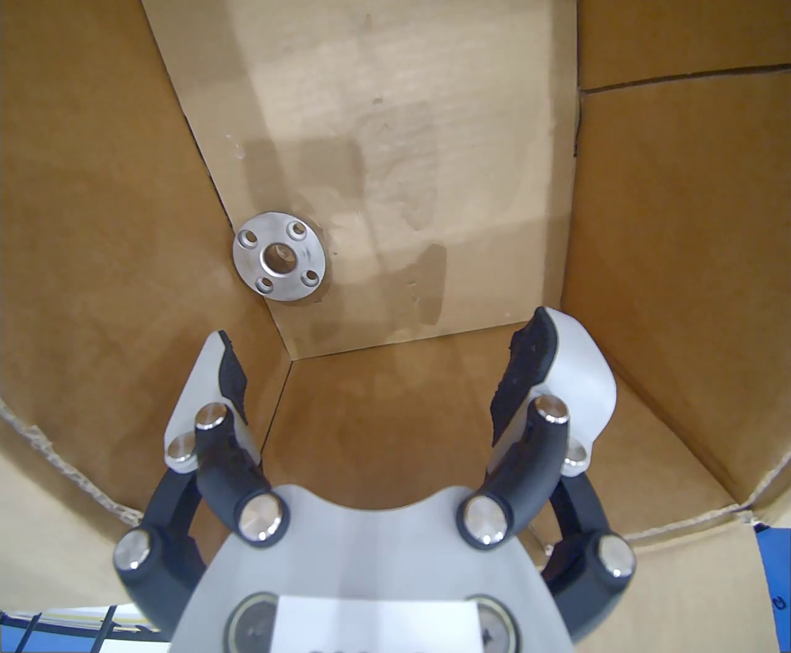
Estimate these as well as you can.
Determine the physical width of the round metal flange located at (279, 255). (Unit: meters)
0.054
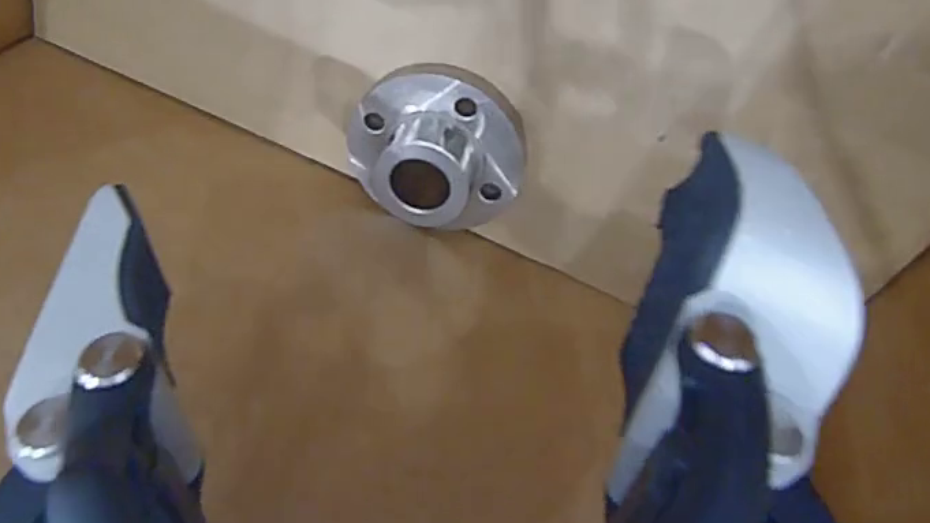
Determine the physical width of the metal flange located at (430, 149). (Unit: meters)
0.056
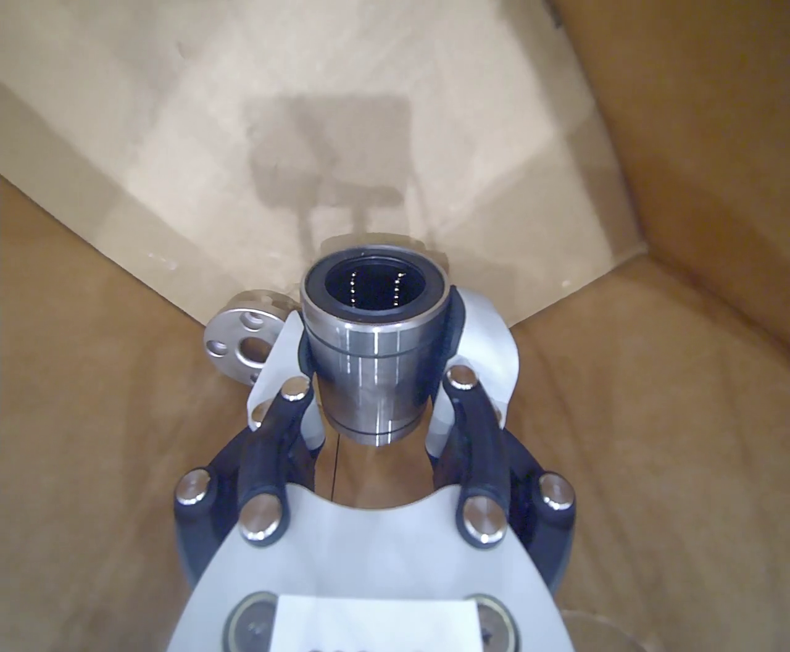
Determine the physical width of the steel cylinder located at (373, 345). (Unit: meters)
0.054
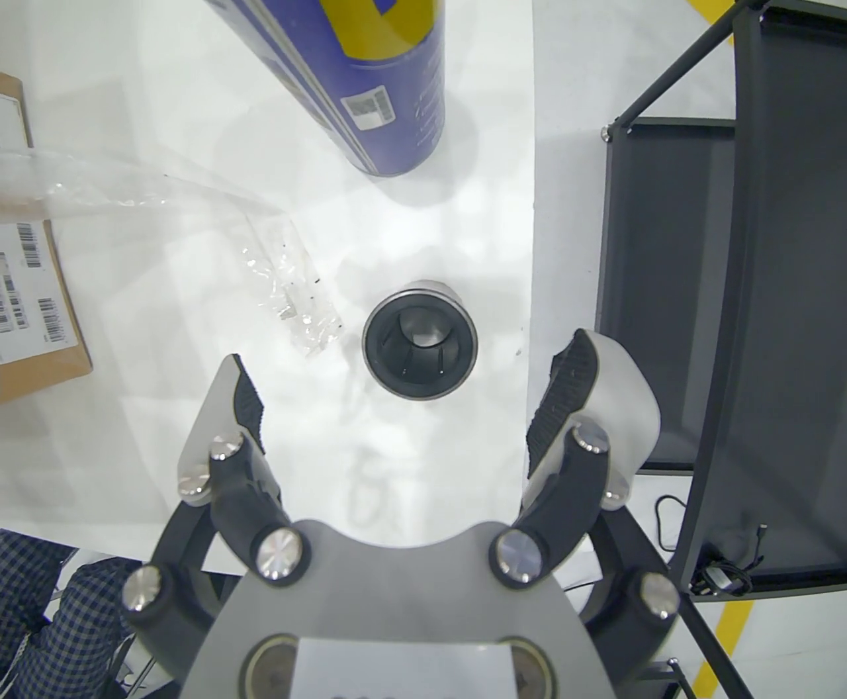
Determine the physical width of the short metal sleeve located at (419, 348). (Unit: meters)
0.050
